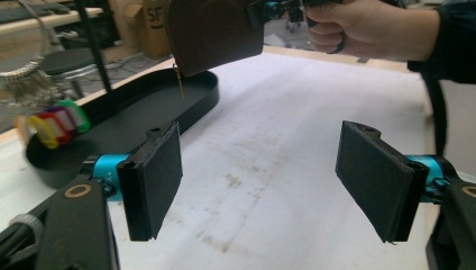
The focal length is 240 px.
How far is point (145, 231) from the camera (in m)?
0.075
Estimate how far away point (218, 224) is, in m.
0.223
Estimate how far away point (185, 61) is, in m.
0.251
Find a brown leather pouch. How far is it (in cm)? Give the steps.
Location: (216, 38)
Endpoints: (168, 38), (262, 38)
Span in the image = 262 − 168 = 94 px
Actual span ≈ 10.2 cm
Depth = focal length × actual span / span in the image = 240 × 10.2 / 94 = 26.0 cm
